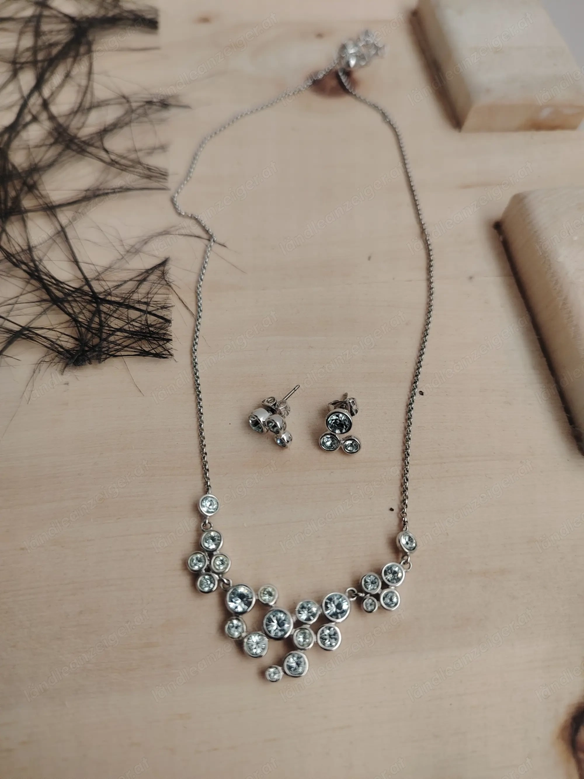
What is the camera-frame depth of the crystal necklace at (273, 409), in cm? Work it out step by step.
Opposite edges: (281, 93), (306, 672)
Physical size across the view ≈ 16.9 cm
Size in pixels = √((306 - 281)² + (672 - 93)²) = 580 px
Focal length ≈ 540 px
Depth = focal length × physical size / size in pixels = 540 × 16.9 / 580 = 15.7 cm
